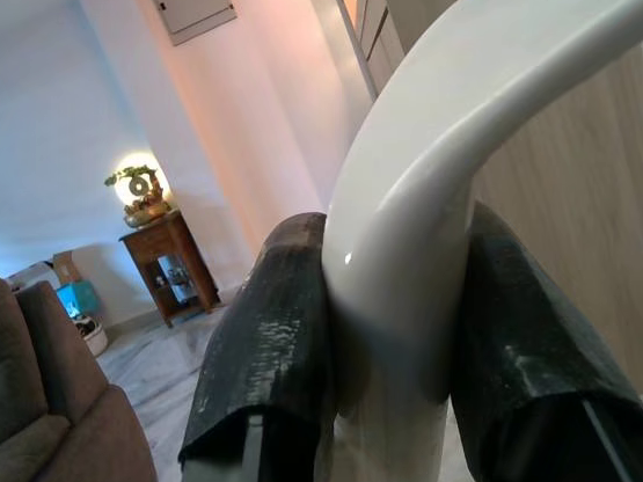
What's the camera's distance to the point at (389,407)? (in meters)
Depth: 0.075 m.
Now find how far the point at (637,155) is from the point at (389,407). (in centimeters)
Somewhere around 115.6 cm.
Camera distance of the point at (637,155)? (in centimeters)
Looks like 99.9 cm.
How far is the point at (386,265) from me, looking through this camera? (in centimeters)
That's 6.0 cm.
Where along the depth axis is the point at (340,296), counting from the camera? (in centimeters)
Its depth is about 6.6 cm.
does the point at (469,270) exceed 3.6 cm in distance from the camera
yep
